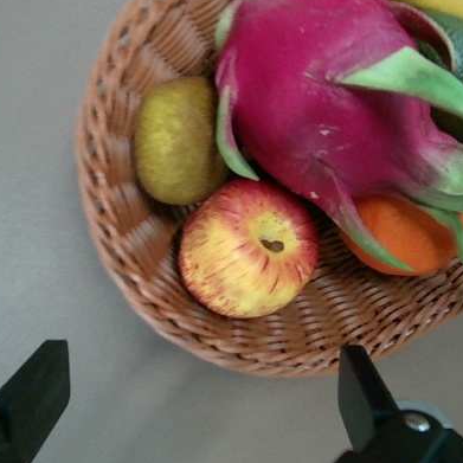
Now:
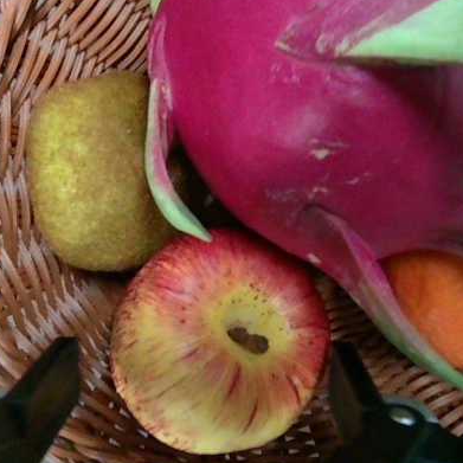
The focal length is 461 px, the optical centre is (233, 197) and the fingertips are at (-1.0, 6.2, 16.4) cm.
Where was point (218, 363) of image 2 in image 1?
[257, 252]
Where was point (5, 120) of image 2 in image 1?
[122, 104]
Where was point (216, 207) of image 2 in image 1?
[256, 164]
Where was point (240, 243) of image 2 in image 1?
[268, 187]
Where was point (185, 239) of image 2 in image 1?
[235, 183]
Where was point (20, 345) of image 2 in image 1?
[127, 245]
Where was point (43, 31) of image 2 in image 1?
[149, 49]
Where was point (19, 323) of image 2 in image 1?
[126, 232]
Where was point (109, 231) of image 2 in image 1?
[189, 176]
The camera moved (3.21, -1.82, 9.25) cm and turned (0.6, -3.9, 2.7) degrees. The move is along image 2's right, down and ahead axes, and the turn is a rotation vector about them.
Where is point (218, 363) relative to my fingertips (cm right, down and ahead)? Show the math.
Same point in image 1: (257, 252)
Lens distortion: small
Without the rotation = (257, 252) rotated by (-0.6, 3.9, -2.7) degrees = (291, 255)
Disparity in y = 255 - 363 = -108 px
Pixels from centre = 255 - 197 = 58 px
Depth = (focal length * move down - pixels from centre * move ahead) / disparity = (461 * (-1.82) - 58 * 9.25) / (-108) = (-839.02 - 536.5) / (-108) = -1375.52 / (-108) = 12.7 cm
Right of the camera = (x - centre x) * depth / focal length = (218 - 233) * 12.7 / 461 = -0.4 cm
Down from the camera = (y - centre y) * depth / focal length = (363 - 197) * 12.7 / 461 = 4.6 cm
Offset = (right, down, depth) - fingertips = (-0.4, 4.6, 12.7) - (-1.0, 6.2, 16.4) = (0.6, -1.6, -3.7) cm
If I closed now, would that point be between the fingertips? no
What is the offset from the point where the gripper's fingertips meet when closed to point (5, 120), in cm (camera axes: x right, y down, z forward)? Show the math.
Same point in image 1: (122, 104)
Lens distortion: small
Without the rotation = (122, 104) rotated by (-0.6, 3.9, -2.7) degrees = (151, 115)
Disparity in x = 151 - 5 = 146 px
Pixels from centre = 151 - 233 = -82 px
Depth = (focal length * move right - pixels from centre * move ahead) / disparity = (461 * 3.21 - (-82) * 9.25) / 146 = (1479.81 - (-758.5)) / 146 = 2238.31 / 146 = 15.3 cm
Right of the camera = (x - centre x) * depth / focal length = (5 - 233) * 15.3 / 461 = -7.6 cm
Down from the camera = (y - centre y) * depth / focal length = (120 - 197) * 15.3 / 461 = -2.6 cm
Offset = (right, down, depth) - fingertips = (-7.6, -2.6, 15.3) - (-1.0, 6.2, 16.4) = (-6.6, -8.8, -1.1) cm
If I closed now, would that point be between the fingertips? no
